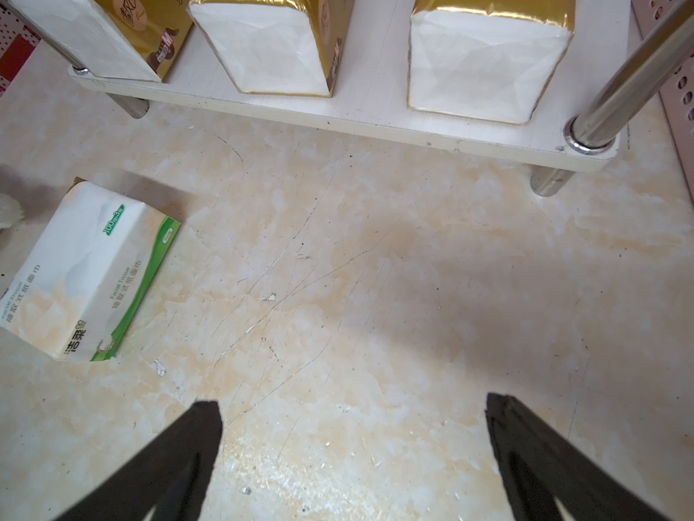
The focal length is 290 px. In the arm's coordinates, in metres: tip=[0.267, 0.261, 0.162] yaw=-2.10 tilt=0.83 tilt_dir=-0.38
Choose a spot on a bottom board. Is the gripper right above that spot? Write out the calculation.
Bottom board: pixel (373, 104)
Where the gripper would land: (381, 393)
Gap right in the picture ~ 0.004 m
Gap up in the picture ~ 0.203 m
Picture right, in the arm's axes = (cos(yaw), sin(yaw)) = (cos(-2.10), sin(-2.10)) = (-0.505, -0.863)
Picture up, in the arm's axes = (-sin(yaw), cos(yaw)) = (0.863, -0.505)
Move = gap right * picture right + gap up * picture up = 0.004 * (-0.505, -0.863) + 0.203 * (0.863, -0.505) = (0.173, -0.106) m
New position = tip + move = (0.267, 0.261) + (0.173, -0.106) = (0.440, 0.155) m
Distance to move = sqrt(0.173**2 + (-0.106)**2) = 0.203 m
Lined up (within 0.02 m)? 0.203 >= 0.02, so no
